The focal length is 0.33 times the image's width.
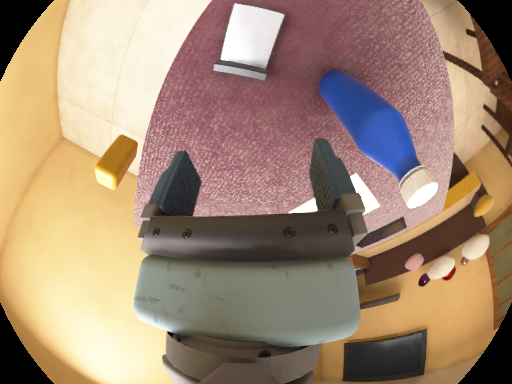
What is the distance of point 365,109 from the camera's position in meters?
0.120

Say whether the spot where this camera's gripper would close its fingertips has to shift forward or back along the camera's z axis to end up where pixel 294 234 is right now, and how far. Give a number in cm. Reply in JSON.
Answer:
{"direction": "back", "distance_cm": 6.7}

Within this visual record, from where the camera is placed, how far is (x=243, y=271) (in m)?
0.055

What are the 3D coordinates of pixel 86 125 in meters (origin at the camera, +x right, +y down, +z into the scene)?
(-1.555, -0.610, 0.883)

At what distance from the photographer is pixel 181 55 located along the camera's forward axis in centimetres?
17.7

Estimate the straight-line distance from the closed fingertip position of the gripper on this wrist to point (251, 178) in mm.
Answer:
272

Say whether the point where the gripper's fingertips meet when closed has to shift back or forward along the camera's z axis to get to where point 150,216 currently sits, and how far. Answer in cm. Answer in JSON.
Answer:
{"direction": "back", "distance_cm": 4.8}

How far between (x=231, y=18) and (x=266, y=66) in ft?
0.290

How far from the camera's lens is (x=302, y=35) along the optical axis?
155 mm

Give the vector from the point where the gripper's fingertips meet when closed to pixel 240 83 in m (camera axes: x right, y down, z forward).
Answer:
(-0.020, -0.145, 0.094)

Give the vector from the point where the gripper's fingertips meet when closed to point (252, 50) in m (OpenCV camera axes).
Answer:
(-0.001, -0.168, 0.042)

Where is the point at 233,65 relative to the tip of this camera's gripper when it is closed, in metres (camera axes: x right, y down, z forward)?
(-0.024, -0.134, 0.038)

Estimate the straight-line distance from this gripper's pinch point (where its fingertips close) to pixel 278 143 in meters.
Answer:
0.207

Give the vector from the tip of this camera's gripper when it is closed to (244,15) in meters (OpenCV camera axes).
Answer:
(-0.010, -0.201, -0.001)

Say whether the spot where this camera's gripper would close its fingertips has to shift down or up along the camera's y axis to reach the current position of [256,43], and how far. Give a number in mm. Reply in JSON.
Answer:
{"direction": "up", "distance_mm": 175}

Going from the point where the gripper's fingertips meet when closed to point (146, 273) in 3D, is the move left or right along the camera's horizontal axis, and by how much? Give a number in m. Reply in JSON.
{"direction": "left", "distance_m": 0.043}

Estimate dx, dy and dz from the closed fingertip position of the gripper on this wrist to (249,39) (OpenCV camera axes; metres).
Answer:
(-0.004, -0.179, 0.029)

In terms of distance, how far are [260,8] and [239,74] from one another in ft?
0.340

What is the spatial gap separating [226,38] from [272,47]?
0.209ft

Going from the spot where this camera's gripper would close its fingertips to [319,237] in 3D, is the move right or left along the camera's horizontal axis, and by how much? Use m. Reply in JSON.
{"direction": "right", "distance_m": 0.029}
